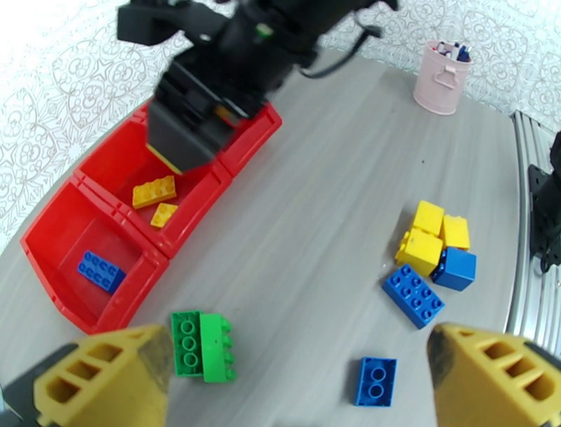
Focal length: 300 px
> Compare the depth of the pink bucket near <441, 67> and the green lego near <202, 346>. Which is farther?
The pink bucket.
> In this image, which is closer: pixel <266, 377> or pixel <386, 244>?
Pixel <266, 377>.
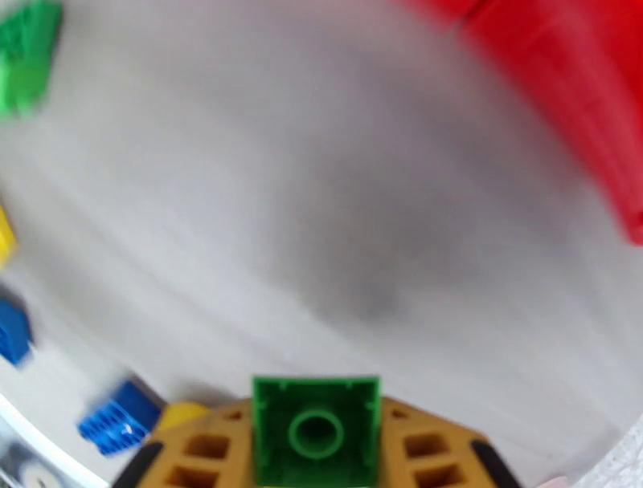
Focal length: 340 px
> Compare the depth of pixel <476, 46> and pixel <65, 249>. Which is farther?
Pixel <65, 249>.
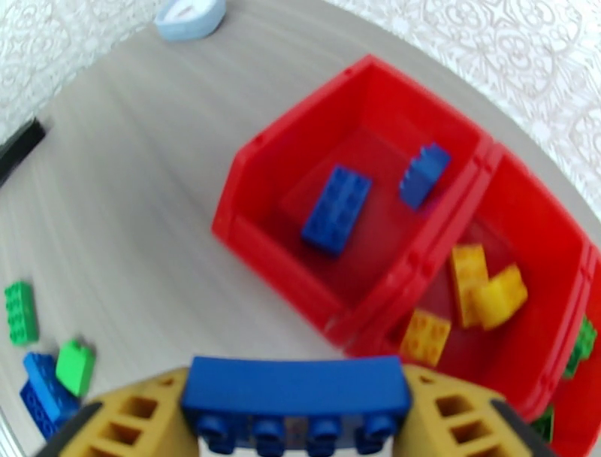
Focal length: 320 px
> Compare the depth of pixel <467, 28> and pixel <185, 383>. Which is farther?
Pixel <467, 28>.
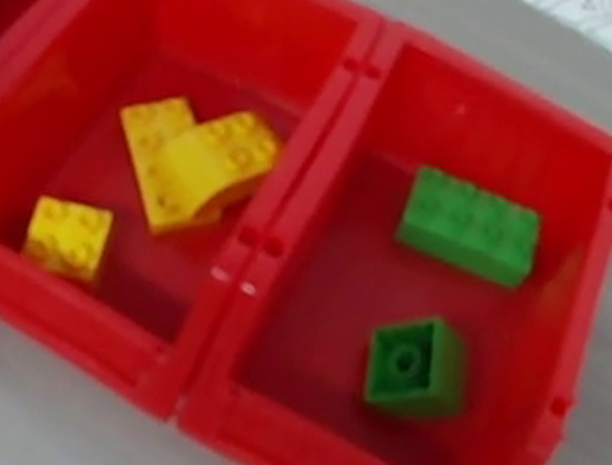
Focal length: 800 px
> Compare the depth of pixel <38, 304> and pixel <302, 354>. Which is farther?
Pixel <302, 354>.
